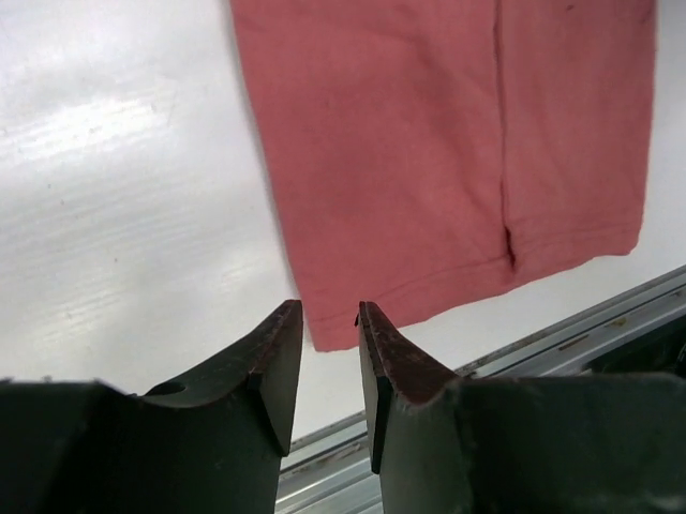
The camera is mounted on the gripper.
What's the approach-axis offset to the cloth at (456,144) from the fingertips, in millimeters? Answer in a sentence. The remaining forward travel before the fingers are even with the cloth at (456,144) is 120 mm.
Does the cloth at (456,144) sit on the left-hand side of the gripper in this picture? no
